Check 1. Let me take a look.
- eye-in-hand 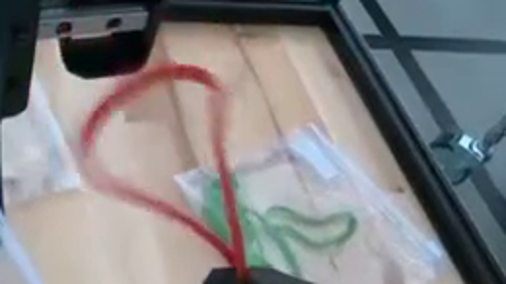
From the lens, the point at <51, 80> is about 0.488 meters away.
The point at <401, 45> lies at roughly 2.107 meters from the camera.
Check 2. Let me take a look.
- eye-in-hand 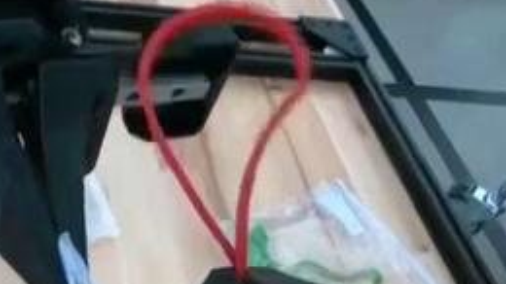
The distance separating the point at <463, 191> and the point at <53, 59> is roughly 1.536 meters.
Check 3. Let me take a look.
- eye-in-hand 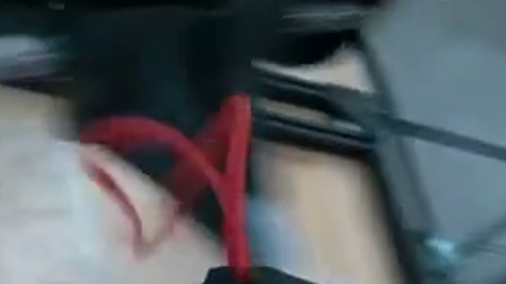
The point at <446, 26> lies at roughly 2.757 meters from the camera.
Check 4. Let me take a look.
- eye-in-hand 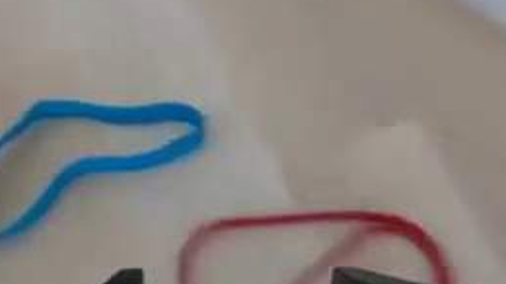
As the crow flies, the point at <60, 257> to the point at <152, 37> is 0.076 meters.
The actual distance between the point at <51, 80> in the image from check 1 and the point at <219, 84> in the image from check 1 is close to 0.142 meters.
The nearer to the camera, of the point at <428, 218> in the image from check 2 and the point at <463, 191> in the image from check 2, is the point at <428, 218> in the image from check 2.
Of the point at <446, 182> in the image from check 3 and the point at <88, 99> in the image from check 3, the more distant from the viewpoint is the point at <446, 182> in the image from check 3.
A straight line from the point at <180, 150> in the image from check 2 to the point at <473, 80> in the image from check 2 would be 1.987 meters long.
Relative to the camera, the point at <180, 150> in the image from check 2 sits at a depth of 0.522 meters.
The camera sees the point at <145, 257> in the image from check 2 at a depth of 0.435 meters.
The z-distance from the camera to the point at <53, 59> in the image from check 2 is 0.211 meters.
